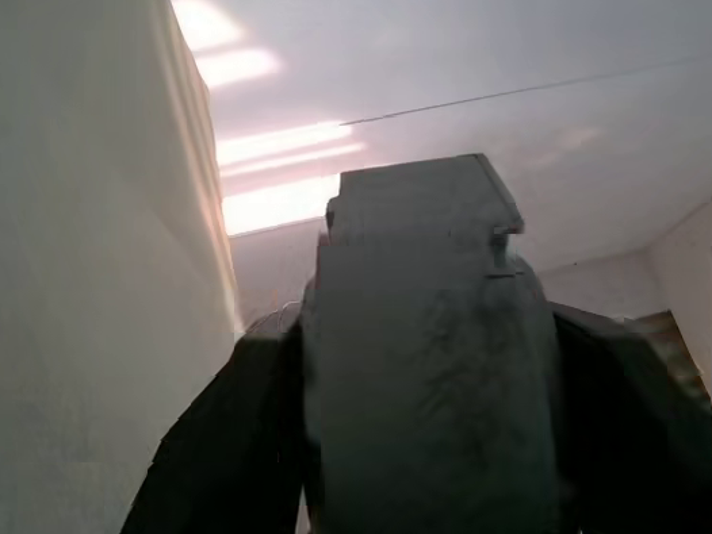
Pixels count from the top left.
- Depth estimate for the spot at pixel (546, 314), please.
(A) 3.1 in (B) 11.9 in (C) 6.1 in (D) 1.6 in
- (A) 3.1 in
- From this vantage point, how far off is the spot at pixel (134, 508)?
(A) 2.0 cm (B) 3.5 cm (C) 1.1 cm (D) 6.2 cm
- (D) 6.2 cm
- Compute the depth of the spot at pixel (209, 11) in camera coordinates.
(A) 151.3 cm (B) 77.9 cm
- (B) 77.9 cm
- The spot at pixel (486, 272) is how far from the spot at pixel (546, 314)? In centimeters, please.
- 1.1 cm.
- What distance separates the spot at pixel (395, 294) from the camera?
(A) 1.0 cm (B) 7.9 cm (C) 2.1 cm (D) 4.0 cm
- (B) 7.9 cm
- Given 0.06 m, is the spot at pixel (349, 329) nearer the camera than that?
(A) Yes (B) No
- (B) No
